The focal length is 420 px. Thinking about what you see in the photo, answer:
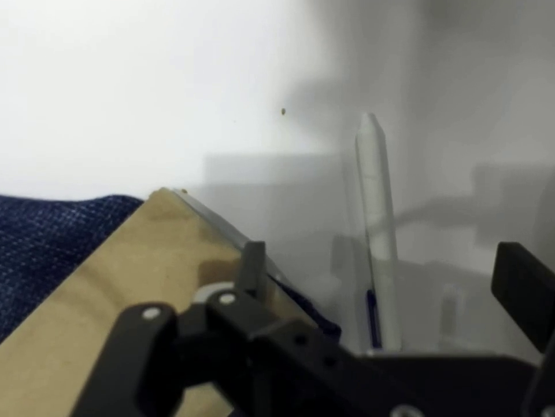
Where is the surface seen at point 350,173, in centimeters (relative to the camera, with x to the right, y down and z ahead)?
(3.6, -1.7, 20.5)

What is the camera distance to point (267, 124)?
0.201 m

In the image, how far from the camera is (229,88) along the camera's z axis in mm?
198

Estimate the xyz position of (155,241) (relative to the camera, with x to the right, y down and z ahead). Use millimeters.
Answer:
(-54, 14, 190)

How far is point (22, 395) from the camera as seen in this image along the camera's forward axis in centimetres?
17.7

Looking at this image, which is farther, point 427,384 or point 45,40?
point 45,40

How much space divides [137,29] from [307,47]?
3.01 inches

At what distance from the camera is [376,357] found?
0.094 m

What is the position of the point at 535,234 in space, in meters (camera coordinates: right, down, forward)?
(0.129, 0.013, 0.206)

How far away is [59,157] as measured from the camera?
207 mm

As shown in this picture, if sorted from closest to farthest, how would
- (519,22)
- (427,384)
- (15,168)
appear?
(427,384), (519,22), (15,168)

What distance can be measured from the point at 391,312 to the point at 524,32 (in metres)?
0.146

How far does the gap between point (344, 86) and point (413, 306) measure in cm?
11.7

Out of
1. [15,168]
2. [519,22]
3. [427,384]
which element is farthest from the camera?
[15,168]

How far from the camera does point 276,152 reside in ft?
0.669

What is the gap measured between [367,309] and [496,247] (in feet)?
0.237

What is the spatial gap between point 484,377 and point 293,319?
0.042 metres

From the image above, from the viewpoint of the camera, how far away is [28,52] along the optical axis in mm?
198

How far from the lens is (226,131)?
0.202 m

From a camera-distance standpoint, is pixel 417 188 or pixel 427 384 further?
pixel 417 188

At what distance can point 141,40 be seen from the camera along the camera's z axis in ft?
0.639

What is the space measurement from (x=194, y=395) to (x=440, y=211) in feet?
0.471
